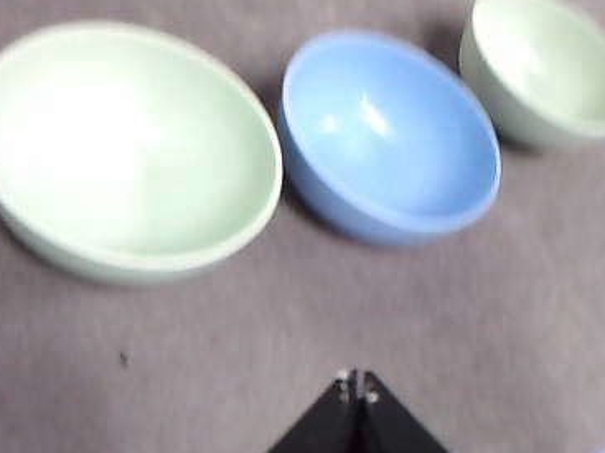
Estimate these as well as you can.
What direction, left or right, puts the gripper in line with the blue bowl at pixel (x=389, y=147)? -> Right
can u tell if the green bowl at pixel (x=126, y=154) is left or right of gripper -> Left
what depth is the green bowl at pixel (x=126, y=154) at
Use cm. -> Approximately 39.5 centimetres
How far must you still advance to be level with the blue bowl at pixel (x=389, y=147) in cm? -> Approximately 35.5 centimetres
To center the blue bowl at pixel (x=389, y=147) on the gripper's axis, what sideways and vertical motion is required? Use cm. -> Right by 2.1 centimetres, then down by 3.6 centimetres
